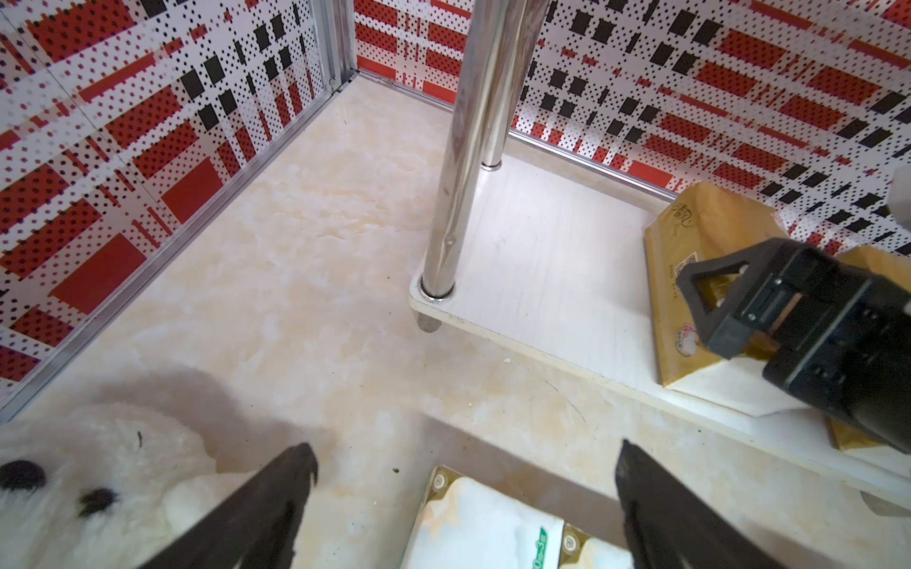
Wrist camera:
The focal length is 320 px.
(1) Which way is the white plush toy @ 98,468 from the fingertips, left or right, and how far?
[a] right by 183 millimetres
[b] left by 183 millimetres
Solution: b
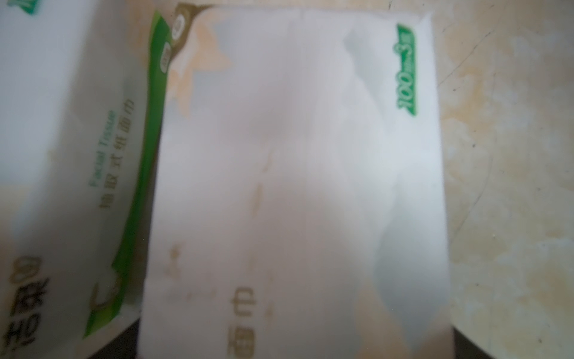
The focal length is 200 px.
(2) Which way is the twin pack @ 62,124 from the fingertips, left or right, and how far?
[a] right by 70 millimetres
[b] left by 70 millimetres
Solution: b
